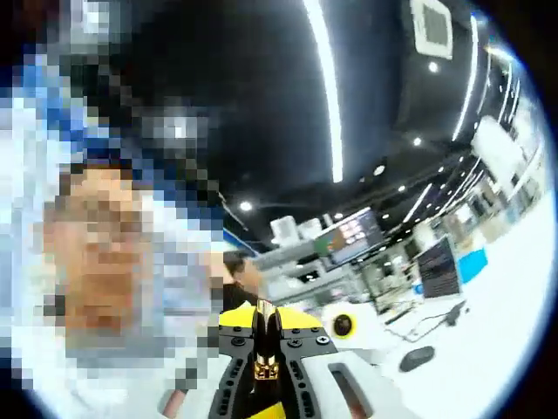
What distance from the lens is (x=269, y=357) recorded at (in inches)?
2.89

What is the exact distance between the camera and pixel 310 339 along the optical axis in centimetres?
6.6
